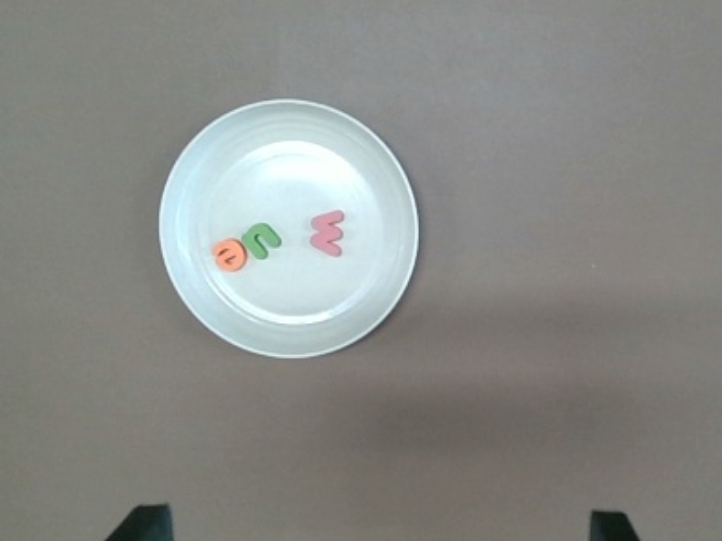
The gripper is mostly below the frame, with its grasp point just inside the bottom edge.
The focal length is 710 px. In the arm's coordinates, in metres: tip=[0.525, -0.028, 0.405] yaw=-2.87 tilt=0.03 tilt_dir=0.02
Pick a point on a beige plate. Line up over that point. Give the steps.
Beige plate: pixel (293, 317)
Going straight down, the gripper lands at: (430, 286)
Error right in the picture ≈ -0.110 m
Error up in the picture ≈ -0.023 m
Picture right, in the arm's axes = (cos(yaw), sin(yaw)) = (cos(-2.87), sin(-2.87)) = (-0.963, -0.268)
Picture up, in the arm's axes = (-sin(yaw), cos(yaw)) = (0.268, -0.963)
Move = error right * picture right + error up * picture up = -0.110 * (-0.963, -0.268) + (-0.023) * (0.268, -0.963) = (0.100, 0.052) m
New position = tip + move = (0.525, -0.028) + (0.100, 0.052) = (0.625, 0.024) m
Distance to move = sqrt(0.100^2 + 0.052^2) = 0.113 m
Already lined up (within 0.02 m)? 0.113 >= 0.02, so no
